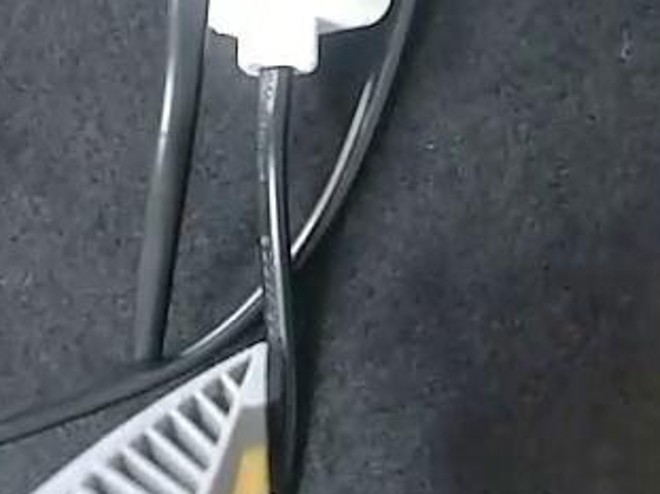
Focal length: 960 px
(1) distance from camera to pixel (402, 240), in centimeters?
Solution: 14.6cm from the camera.
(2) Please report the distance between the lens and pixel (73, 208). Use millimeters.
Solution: Estimated at 168mm.
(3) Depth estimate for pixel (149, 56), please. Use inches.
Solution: Estimated at 6.5in.
